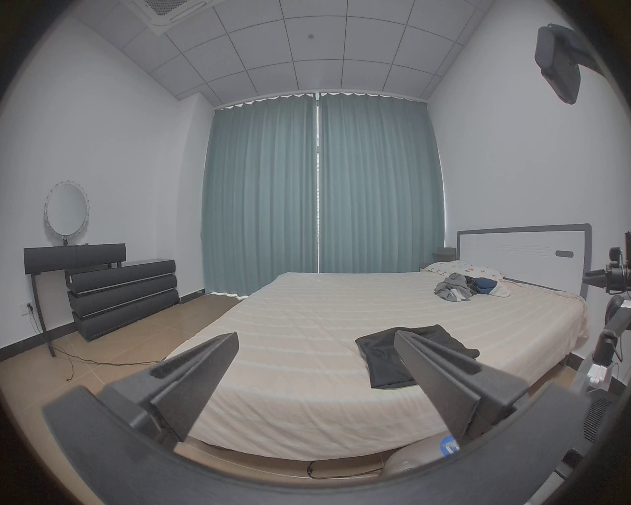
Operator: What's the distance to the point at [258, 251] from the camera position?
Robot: 2.10 m
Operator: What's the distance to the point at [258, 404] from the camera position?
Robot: 0.28 m
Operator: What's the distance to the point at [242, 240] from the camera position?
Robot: 2.11 m
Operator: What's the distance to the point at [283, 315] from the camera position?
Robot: 0.69 m
